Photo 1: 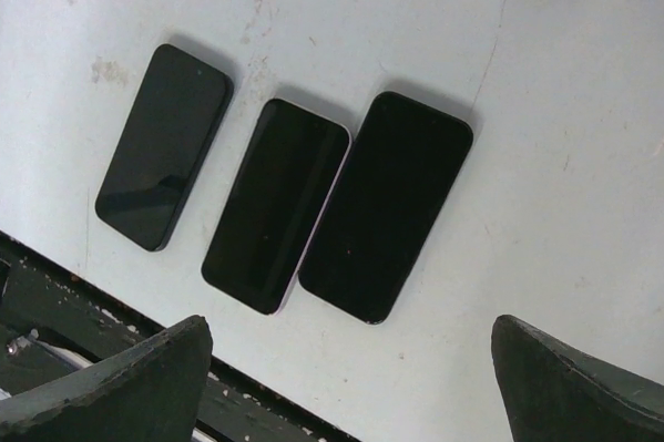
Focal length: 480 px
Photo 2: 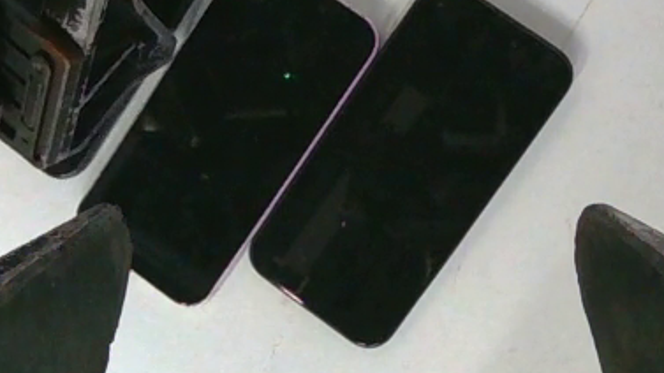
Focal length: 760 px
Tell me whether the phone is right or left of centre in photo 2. right
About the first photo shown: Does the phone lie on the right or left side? left
